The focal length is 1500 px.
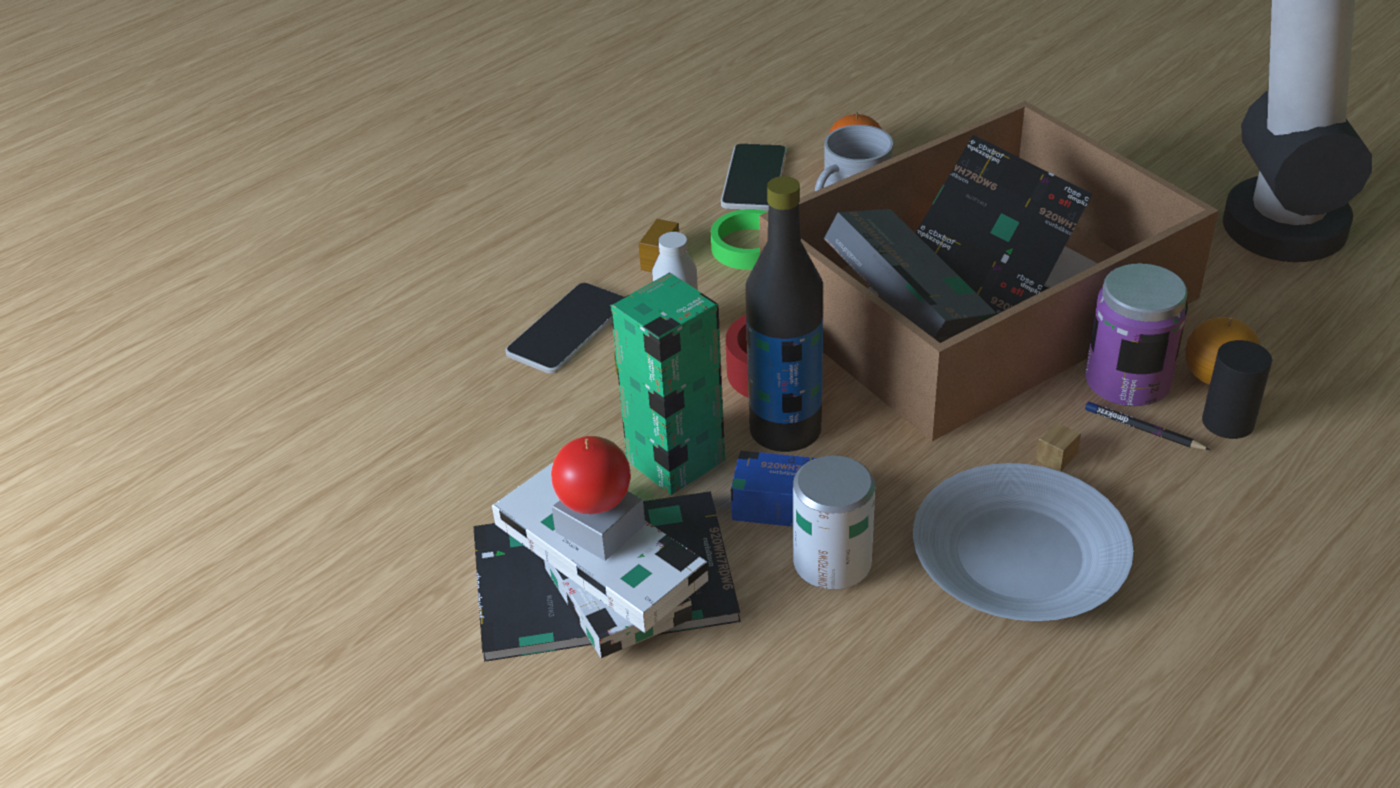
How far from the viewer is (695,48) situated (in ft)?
7.254

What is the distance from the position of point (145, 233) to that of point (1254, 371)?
4.374ft

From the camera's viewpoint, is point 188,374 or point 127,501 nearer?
point 127,501

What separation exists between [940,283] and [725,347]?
0.254 metres

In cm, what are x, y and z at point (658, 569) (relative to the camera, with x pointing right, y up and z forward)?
(-3.7, -15.7, 134.3)

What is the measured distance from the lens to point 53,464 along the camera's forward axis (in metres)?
1.583

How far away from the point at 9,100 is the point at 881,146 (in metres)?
1.274

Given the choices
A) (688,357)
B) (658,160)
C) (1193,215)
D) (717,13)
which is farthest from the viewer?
(717,13)

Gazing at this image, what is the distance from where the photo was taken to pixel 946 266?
1619 mm

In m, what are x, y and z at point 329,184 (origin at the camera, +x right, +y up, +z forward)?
(-0.487, 0.275, 1.973)

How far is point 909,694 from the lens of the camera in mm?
1310

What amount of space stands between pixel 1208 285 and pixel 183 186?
4.275 ft

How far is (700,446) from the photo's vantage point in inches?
59.09

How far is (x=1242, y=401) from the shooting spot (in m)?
1.502

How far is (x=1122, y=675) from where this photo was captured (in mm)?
1316

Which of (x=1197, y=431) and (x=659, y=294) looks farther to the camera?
(x=1197, y=431)

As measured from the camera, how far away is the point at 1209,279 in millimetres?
1738
